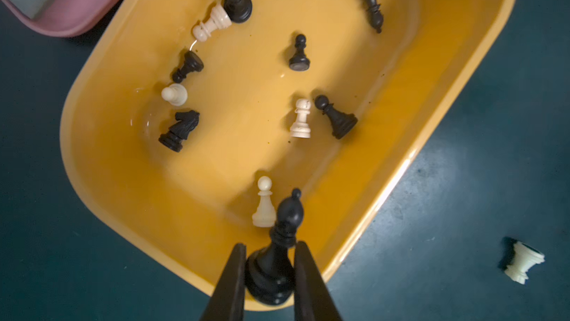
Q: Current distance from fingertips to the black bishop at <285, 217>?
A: 24 mm
